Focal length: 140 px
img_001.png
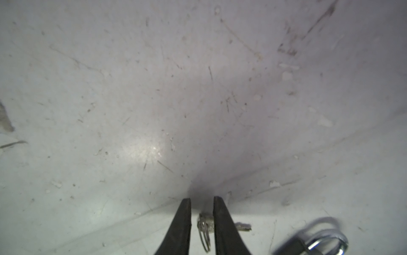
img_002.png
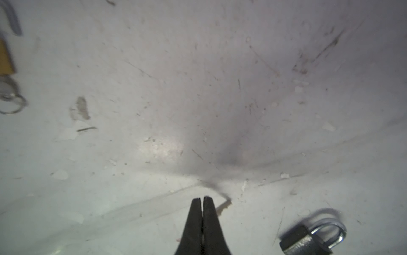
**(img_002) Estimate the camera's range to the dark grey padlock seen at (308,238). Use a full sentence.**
The estimated depth of the dark grey padlock seen at (308,238) from the camera is 11.8 cm.

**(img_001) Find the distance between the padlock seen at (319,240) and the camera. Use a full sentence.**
From where the picture was taken, the padlock seen at (319,240) is about 10.0 cm away.

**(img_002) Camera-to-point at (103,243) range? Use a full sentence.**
The distance between the lens and the point at (103,243) is 15.3 cm.

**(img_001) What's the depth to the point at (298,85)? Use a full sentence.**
By my estimate, the point at (298,85) is 7.8 cm from the camera.

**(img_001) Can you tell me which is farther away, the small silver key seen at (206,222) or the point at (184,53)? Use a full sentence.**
Between the small silver key seen at (206,222) and the point at (184,53), the one lying at greater depth is the small silver key seen at (206,222).

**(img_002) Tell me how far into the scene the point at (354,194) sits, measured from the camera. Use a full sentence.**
By my estimate, the point at (354,194) is 11.7 cm from the camera.

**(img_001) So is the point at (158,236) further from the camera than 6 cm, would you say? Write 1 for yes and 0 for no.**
1

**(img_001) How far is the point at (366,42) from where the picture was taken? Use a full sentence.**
The z-distance from the camera to the point at (366,42) is 7.2 cm.

